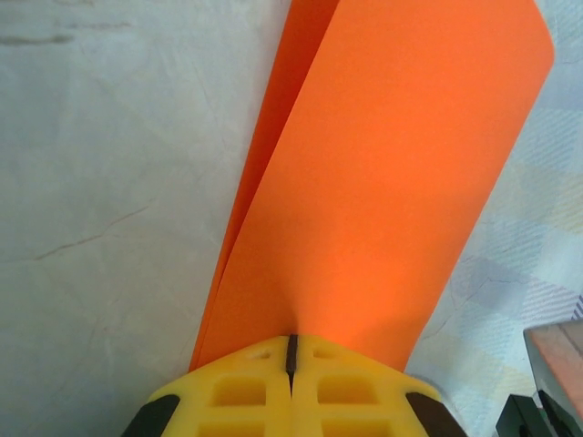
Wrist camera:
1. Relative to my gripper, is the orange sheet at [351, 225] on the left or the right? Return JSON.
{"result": "right"}
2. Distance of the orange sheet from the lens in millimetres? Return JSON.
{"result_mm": 82}
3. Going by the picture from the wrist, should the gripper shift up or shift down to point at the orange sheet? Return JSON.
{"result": "up"}
